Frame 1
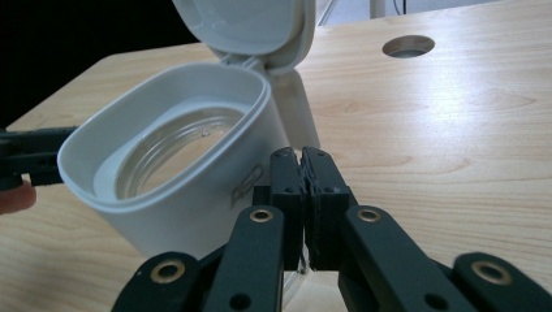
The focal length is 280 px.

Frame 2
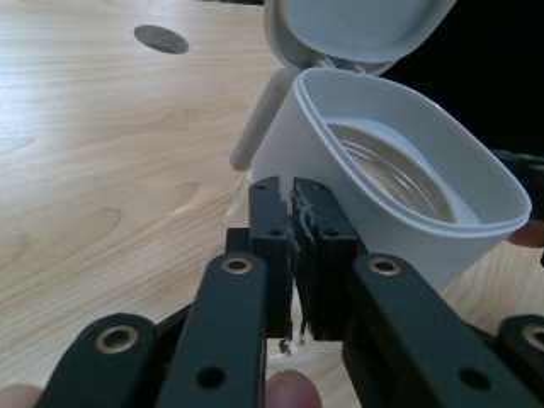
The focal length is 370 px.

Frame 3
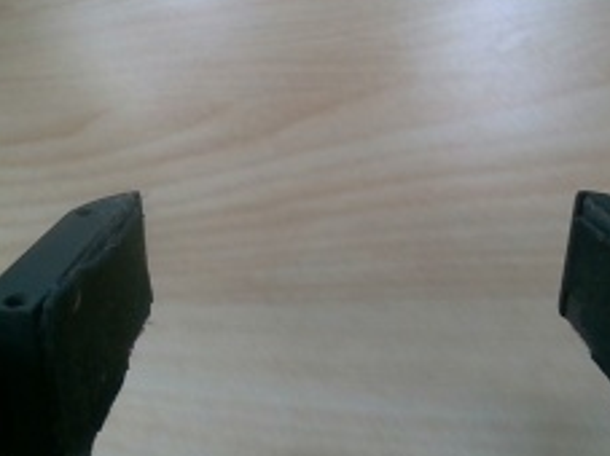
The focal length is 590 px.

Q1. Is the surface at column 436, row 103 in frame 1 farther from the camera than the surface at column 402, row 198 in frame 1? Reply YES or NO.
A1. YES

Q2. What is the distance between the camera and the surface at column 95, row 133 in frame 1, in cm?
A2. 11.3 centimetres

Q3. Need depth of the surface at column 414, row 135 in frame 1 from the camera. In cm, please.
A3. 20.4 centimetres

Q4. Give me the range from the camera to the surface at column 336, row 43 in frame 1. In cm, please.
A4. 34.2 centimetres

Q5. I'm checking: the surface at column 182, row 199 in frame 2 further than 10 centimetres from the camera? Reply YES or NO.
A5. YES

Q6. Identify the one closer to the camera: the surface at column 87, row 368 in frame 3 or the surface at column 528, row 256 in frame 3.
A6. the surface at column 87, row 368 in frame 3

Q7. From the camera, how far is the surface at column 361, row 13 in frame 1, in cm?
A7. 212.1 centimetres

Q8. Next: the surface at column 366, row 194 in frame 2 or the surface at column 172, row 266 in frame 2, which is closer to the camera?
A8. the surface at column 366, row 194 in frame 2

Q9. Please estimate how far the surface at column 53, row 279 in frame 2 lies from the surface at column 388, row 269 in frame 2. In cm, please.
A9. 13.5 centimetres

